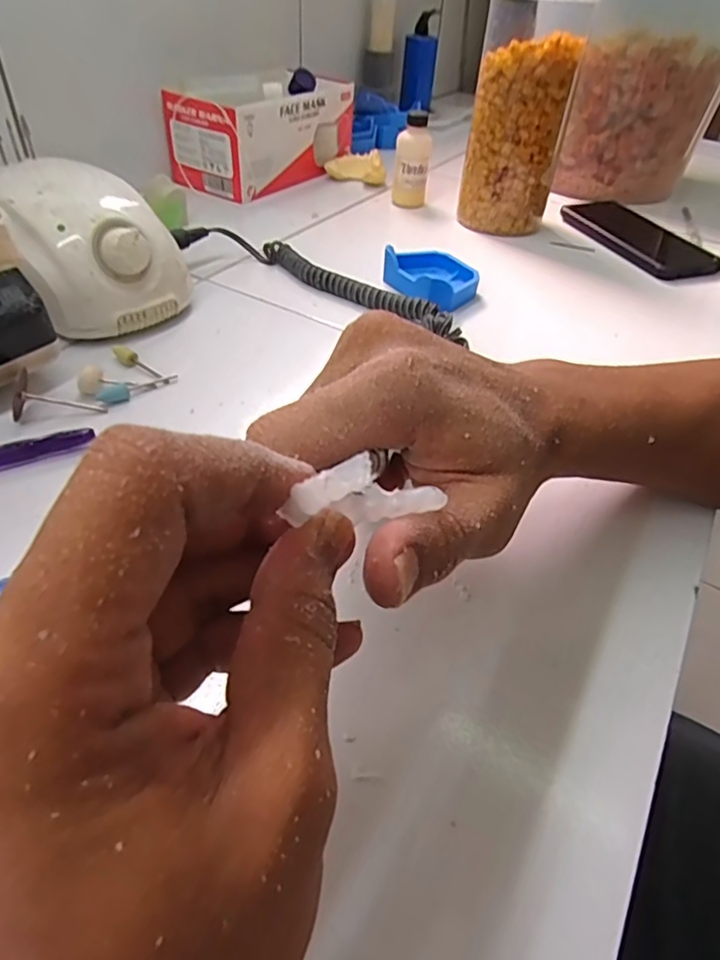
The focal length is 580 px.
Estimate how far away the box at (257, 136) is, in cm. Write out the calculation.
Endpoints: (167, 147), (352, 126)
Real size ≈ 20.8 cm
Size in pixels = sqrt((352 - 167)^2 + (147 - 126)^2) = 186 px
Depth = focal length * real size / size in pixels = 580 * 20.8 / 186 = 64.9 cm
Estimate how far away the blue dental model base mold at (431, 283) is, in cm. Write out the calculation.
Endpoints: (383, 255), (476, 294)
Real size ≈ 8.2 cm
Size in pixels = sqrt((476 - 383)^2 + (294 - 255)^2) = 101 px
Depth = focal length * real size / size in pixels = 580 * 8.2 / 101 = 47.1 cm
